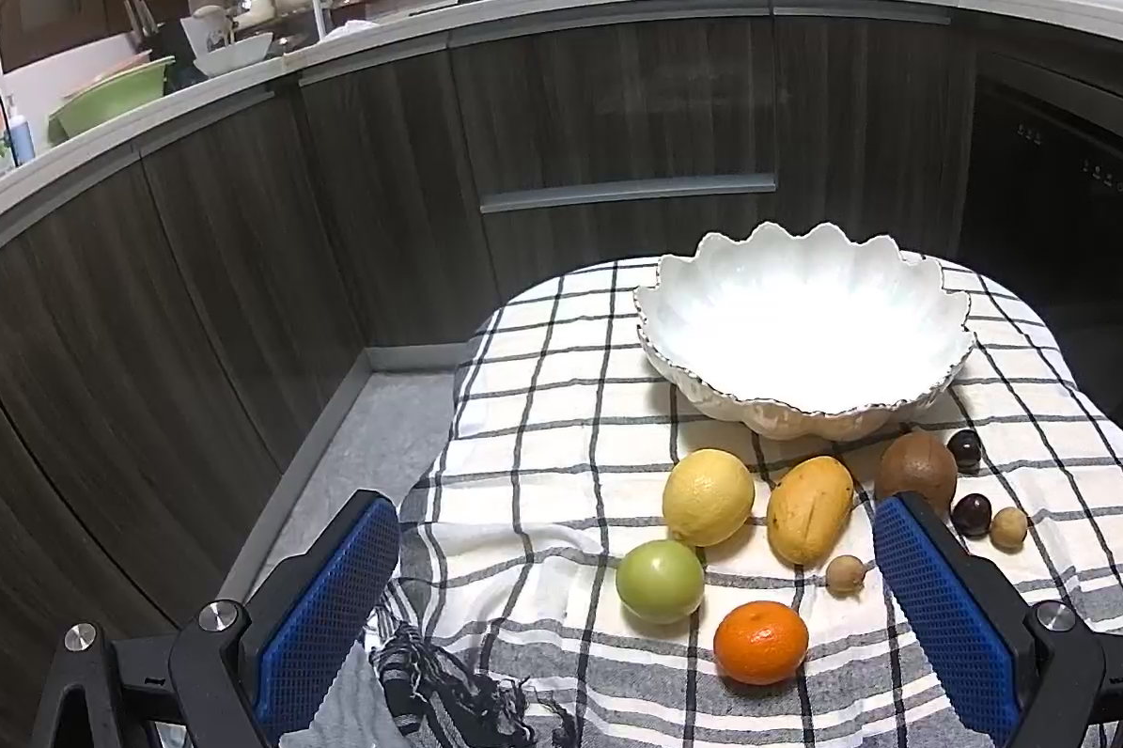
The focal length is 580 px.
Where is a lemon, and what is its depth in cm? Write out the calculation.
Pixel: (708, 490)
Edges: (675, 465), (738, 528)
Span in pixels = √((738 - 675)² + (528 - 465)²) = 89 px
Actual span ≈ 5.4 cm
Depth = focal length × actual span / span in pixels = 580 × 5.4 / 89 = 35.2 cm
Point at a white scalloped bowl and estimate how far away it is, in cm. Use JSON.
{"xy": [786, 334], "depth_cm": 52.8}
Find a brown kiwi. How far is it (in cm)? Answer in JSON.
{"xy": [916, 461], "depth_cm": 32.4}
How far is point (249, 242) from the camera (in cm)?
90.2
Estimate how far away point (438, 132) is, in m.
1.04
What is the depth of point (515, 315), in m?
0.61
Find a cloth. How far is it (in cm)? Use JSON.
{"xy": [567, 436], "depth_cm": 44.6}
